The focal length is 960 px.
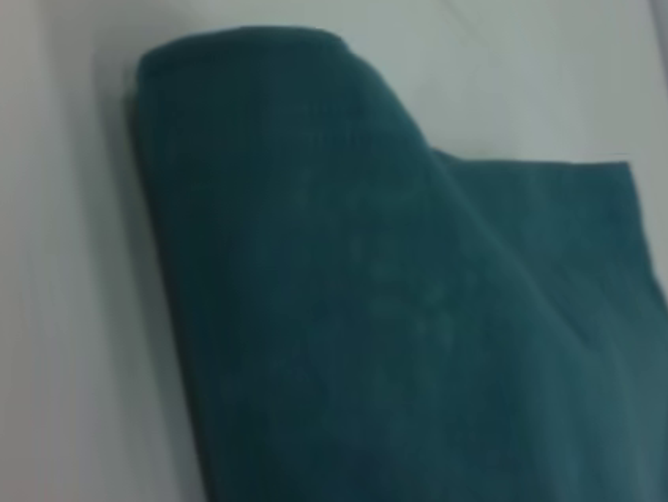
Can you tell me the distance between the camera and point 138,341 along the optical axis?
192mm

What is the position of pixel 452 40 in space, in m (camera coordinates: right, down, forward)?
(0.050, -0.090, 0.414)

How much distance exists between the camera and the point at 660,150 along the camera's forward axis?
746 mm

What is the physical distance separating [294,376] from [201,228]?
3.8cm

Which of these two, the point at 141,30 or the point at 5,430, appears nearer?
the point at 5,430

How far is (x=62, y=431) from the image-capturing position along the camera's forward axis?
172 mm

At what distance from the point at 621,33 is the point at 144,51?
0.590 metres

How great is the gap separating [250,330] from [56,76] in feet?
0.216

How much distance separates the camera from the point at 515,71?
19.02 inches

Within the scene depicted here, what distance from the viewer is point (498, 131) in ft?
1.421

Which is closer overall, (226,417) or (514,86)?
(226,417)

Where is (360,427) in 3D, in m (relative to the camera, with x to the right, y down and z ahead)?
(0.005, 0.035, 0.195)

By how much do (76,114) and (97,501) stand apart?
0.078m

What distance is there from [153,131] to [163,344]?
0.048 meters

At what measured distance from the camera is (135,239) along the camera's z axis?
7.92 inches

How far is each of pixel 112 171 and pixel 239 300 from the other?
1.51 inches

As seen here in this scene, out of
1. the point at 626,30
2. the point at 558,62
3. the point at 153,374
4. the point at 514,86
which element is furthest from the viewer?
the point at 626,30

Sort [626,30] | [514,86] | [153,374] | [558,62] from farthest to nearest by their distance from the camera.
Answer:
[626,30] > [558,62] > [514,86] > [153,374]

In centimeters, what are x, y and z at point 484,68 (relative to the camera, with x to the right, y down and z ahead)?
(6.8, -8.3, 43.9)

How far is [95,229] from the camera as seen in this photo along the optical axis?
190 mm

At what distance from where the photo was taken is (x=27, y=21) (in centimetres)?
19.2

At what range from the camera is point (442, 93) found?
38.7 cm

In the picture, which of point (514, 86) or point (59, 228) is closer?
point (59, 228)
